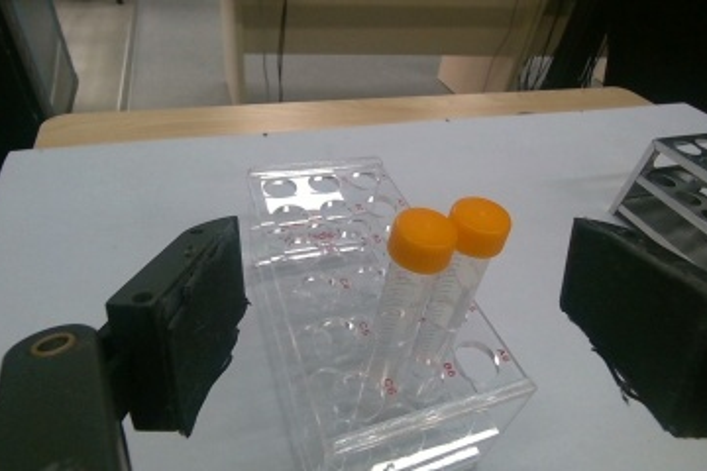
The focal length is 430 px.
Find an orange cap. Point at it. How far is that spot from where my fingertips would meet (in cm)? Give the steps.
Where the fingertips would meet: at (397, 243), depth ≈ 11.2 cm
Orange cap: at (425, 236), depth ≈ 13.2 cm
Forward = object depth − fingertip depth = 13.2 − 11.2 = 2.0 cm
Right of the fingertips ≈ 1.0 cm
Down from the fingertips ≈ -0.2 cm
Straight-line distance = √(forward² + right² + down²) = √(2.0² + 1.0² + (-0.2)²) = 2.2 cm
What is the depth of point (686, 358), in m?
0.07
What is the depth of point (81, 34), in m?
2.36
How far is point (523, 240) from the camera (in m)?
0.33
